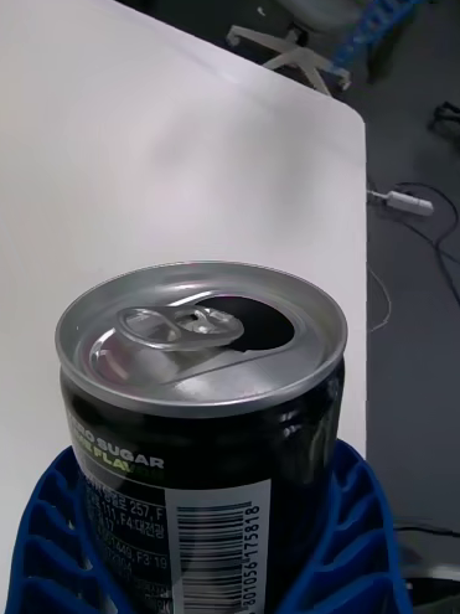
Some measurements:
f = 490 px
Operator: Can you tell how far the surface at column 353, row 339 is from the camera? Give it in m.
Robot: It's about 0.447 meters away.
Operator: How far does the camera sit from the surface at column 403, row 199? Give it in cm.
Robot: Around 207.8 centimeters.
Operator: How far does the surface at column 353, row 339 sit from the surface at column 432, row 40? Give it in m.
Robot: Somewhere around 3.959 meters.
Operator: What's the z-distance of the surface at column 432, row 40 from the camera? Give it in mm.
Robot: Its depth is about 3559 millimeters.
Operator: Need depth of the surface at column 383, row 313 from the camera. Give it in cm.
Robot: Close to 171.4 centimeters.
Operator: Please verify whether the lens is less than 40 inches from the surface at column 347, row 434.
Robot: Yes.
